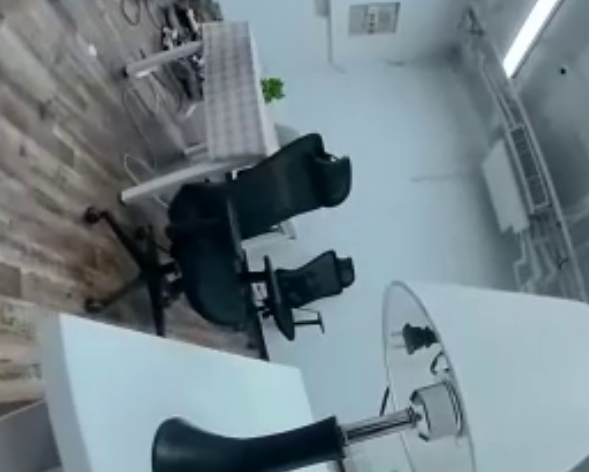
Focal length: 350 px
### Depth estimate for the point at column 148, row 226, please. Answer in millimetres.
1975 mm.

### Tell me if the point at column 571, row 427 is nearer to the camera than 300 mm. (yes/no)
Yes.

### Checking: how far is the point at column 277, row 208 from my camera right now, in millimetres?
1789 mm.

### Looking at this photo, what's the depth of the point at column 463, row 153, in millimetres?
4060 mm.

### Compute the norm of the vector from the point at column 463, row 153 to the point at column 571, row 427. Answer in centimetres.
445.5 cm.

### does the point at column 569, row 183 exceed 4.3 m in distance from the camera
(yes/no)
No.

